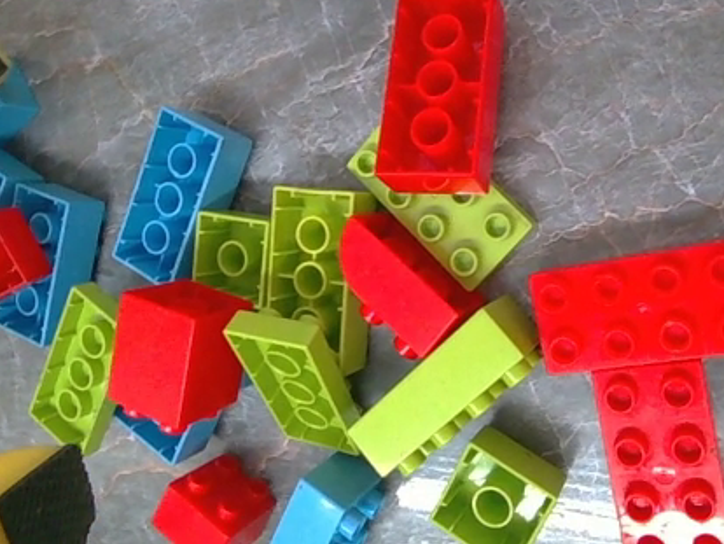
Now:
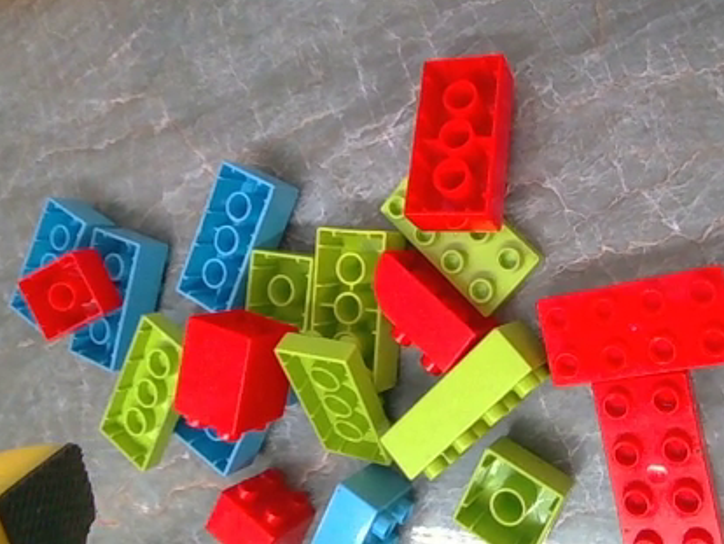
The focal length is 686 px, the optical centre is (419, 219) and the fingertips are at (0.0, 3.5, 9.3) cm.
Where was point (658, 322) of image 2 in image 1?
[672, 304]
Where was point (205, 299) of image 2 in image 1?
[146, 267]
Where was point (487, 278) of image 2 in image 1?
[471, 248]
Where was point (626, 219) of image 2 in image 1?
[634, 180]
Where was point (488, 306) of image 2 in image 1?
[472, 280]
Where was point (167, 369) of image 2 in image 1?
[102, 348]
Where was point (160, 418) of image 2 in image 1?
[96, 402]
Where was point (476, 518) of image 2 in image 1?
[456, 518]
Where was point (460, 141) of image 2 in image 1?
[441, 86]
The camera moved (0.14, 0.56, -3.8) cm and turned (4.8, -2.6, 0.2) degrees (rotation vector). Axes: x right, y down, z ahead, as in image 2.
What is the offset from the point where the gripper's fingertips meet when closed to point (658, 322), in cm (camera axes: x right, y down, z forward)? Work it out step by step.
Match in image 1: (672, 304)
Lens distortion: small
With the camera's turn undone = (672, 304) rotated by (-4.8, 2.6, -0.2) degrees = (712, 364)
Disparity in x = 712 − 658 = 54 px
Pixels from centre = 712 − 419 = 293 px
Depth = (focal length × move right − pixels from centre × move ahead) / disparity = (686 × 0.14 − 293 × (-3.8)) / 54 = (96.04 − (-1113.4)) / 54 = 1209.44 / 54 = 22.4 cm
Right of the camera = (x − centre x) × depth / focal length = (658 − 419) × 22.4 / 686 = 7.8 cm
Down from the camera = (y − centre y) × depth / focal length = (322 − 219) × 22.4 / 686 = 3.4 cm
Offset = (right, down, depth) − fingertips = (7.8, 3.4, 22.4) − (0.0, 3.5, 9.3) = (7.8, -0.1, 13.1) cm
Between the fingers? no
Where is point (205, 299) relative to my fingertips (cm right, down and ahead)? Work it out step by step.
Match in image 1: (146, 267)
Lens distortion: small
With the camera's turn undone = (146, 267) rotated by (-4.8, 2.6, -0.2) degrees = (179, 325)
Disparity in x = 179 − 205 = -26 px
Pixels from centre = 179 − 419 = -240 px
Depth = (focal length × move right − pixels from centre × move ahead) / disparity = (686 × 0.14 − (-240) × (-3.8)) / (-26) = (96.04 − 912) / (-26) = -815.96 / (-26) = 31.4 cm
Right of the camera = (x − centre x) × depth / focal length = (205 − 419) × 31.4 / 686 = -9.8 cm
Down from the camera = (y − centre y) × depth / focal length = (299 − 219) × 31.4 / 686 = 3.7 cm
Offset = (right, down, depth) − fingertips = (-9.8, 3.7, 31.4) − (0.0, 3.5, 9.3) = (-9.8, 0.2, 22.1) cm
Between the fingers? no
